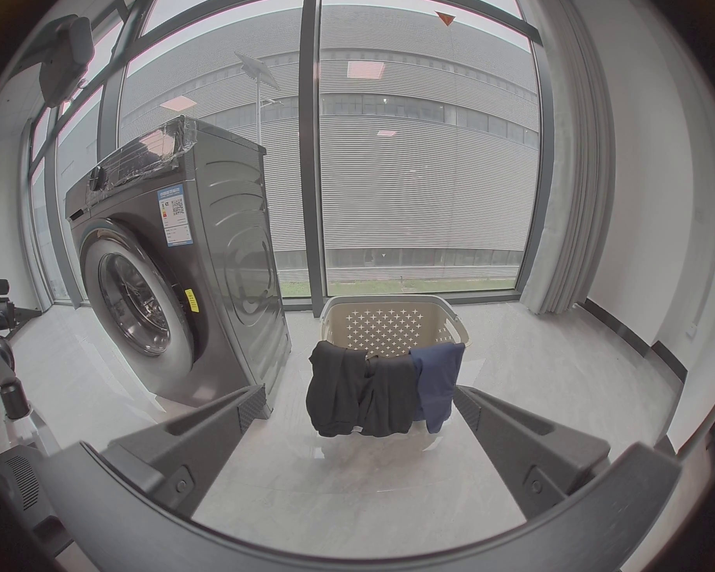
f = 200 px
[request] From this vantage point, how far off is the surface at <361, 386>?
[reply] It's 431 mm away.
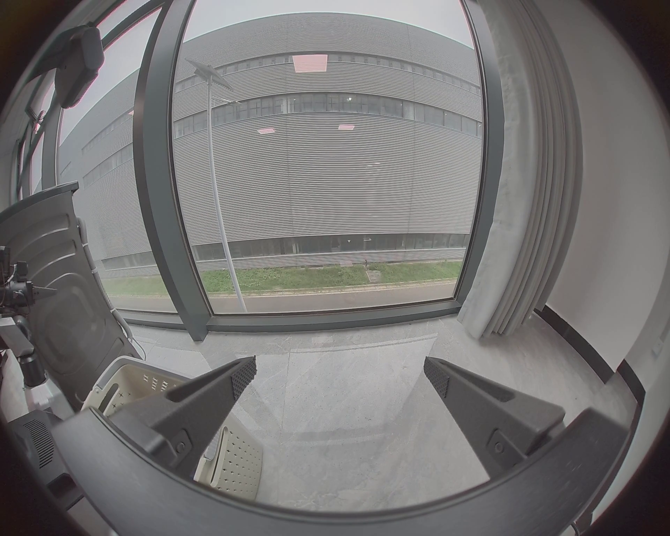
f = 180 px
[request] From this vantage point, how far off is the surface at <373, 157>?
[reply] It's 647 mm away.
